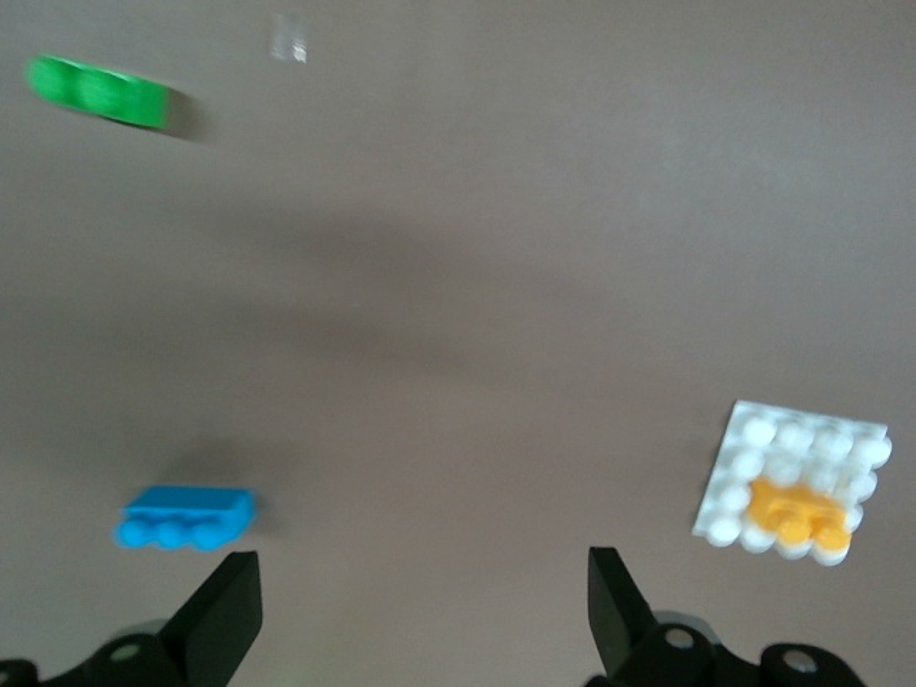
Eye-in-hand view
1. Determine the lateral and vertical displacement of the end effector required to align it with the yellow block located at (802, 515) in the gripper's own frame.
The gripper should go 29.1 cm right and 10.0 cm down.
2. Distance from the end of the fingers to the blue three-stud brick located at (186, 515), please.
40.1 cm from the fingertips.
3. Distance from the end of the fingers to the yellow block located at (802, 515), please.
41.8 cm from the fingertips.
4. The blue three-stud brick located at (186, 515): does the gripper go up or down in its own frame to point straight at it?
Shift down.
